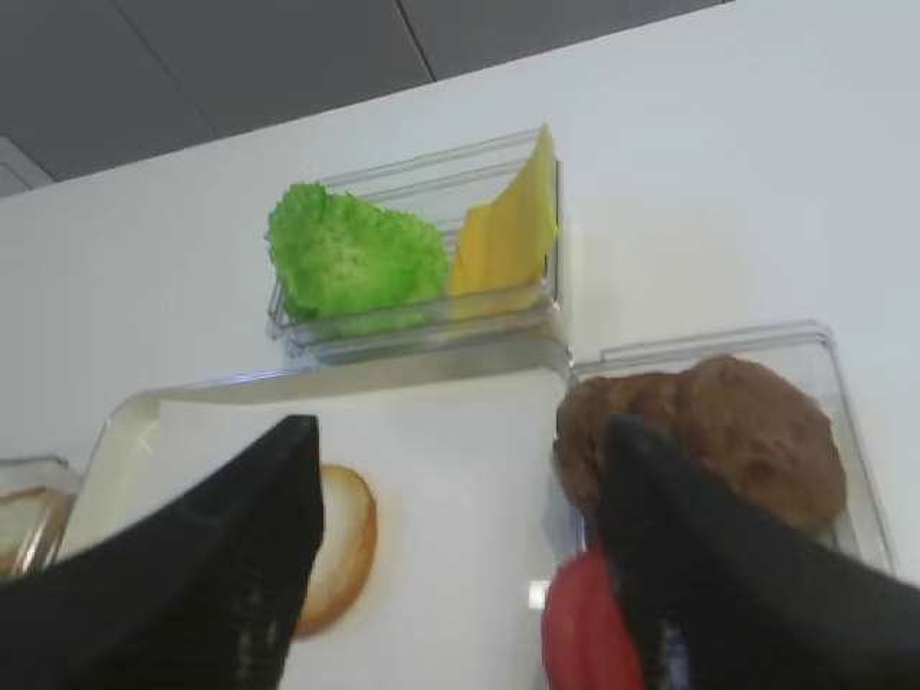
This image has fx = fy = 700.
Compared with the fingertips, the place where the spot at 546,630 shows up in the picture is lower.
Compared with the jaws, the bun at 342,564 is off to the left.
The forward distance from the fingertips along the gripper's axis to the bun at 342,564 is 0.219 m.
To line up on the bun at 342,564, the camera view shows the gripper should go down.
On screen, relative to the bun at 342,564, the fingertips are higher.
